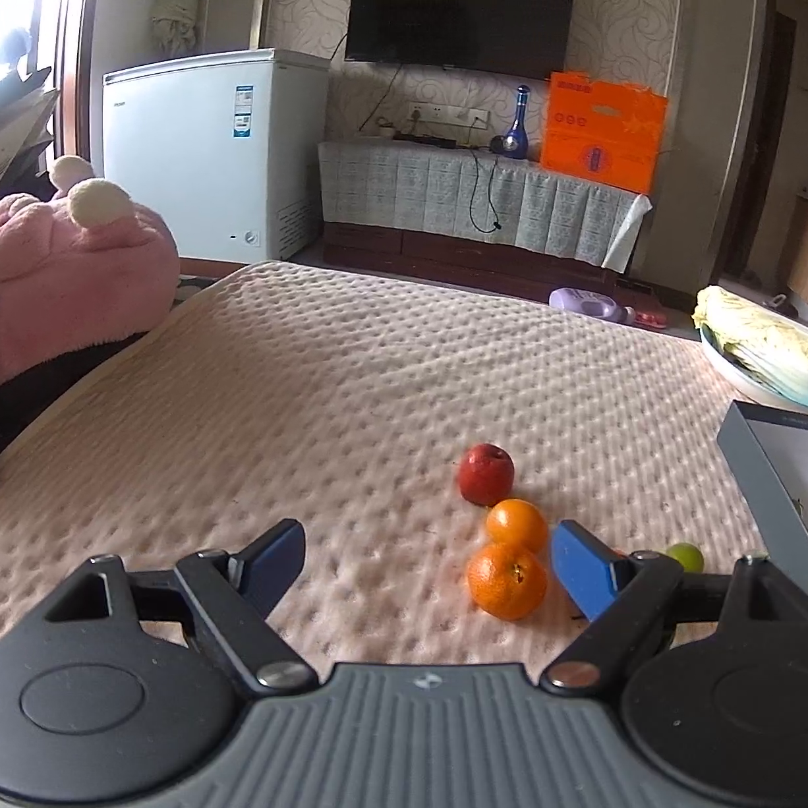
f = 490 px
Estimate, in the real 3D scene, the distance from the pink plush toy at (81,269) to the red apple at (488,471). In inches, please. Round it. That's roughly 14 in.
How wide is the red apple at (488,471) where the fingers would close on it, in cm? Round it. 3 cm, roughly.
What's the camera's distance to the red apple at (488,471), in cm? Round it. The depth is 28 cm.
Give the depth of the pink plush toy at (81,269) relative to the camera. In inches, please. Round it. Roughly 12 in from the viewpoint.
